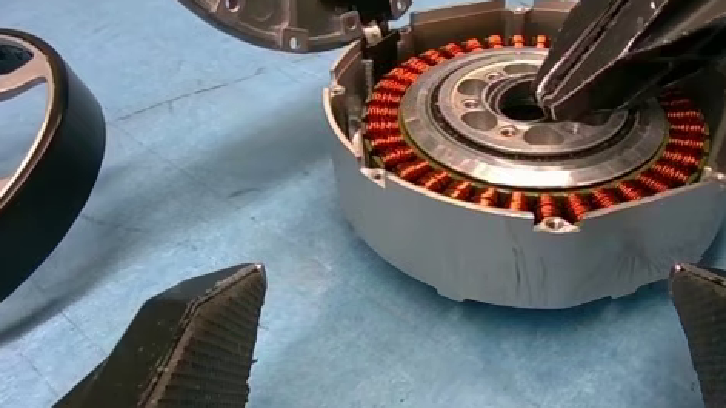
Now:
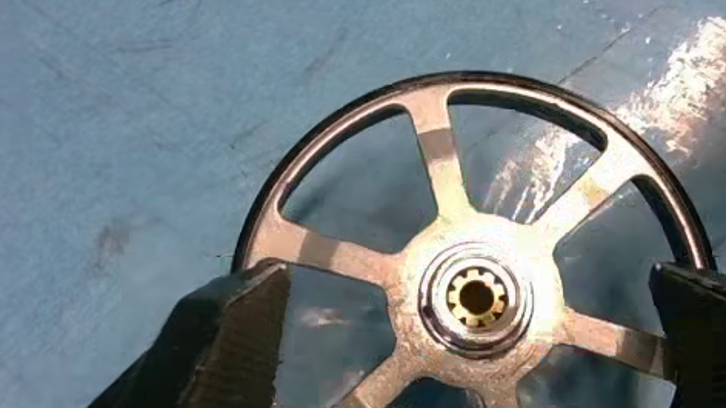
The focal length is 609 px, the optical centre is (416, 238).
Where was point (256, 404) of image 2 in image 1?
on the gripper
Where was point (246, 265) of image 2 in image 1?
on the gripper
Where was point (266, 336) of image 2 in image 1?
on the gripper
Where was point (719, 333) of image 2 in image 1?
on the gripper
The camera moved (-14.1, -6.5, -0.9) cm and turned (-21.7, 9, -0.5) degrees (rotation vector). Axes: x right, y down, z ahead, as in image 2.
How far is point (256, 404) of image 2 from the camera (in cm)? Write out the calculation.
Same point in image 1: it moves with the camera, so can't triangulate
Depth: about 8.7 cm
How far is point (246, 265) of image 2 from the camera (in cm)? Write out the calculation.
Same point in image 1: it moves with the camera, so can't triangulate
Depth: about 10.1 cm
